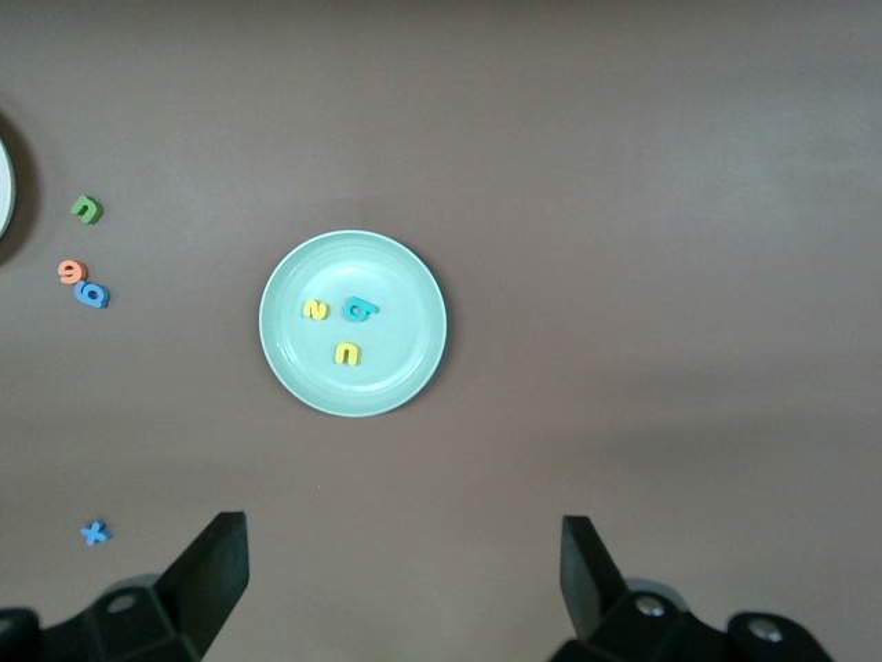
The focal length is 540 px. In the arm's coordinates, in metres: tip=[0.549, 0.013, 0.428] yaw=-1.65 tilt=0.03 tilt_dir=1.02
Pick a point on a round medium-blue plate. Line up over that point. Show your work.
Round medium-blue plate: at (396, 338)
Where the gripper would land: (440, 349)
Error right in the picture ~ -0.049 m
Error up in the picture ~ 0.010 m
Picture right, in the arm's axes = (cos(yaw), sin(yaw)) = (cos(-1.65), sin(-1.65)) = (-0.079, -0.997)
Picture up, in the arm's axes = (-sin(yaw), cos(yaw)) = (0.997, -0.079)
Move = error right * picture right + error up * picture up = -0.049 * (-0.079, -0.997) + 0.010 * (0.997, -0.079) = (0.014, 0.048) m
Target = tip + move = (0.549, 0.013) + (0.014, 0.048) = (0.563, 0.061) m
Length of the move = sqrt(0.014**2 + 0.048**2) = 0.050 m
Lined up already (within 0.02 m)? 0.050 >= 0.02, so no
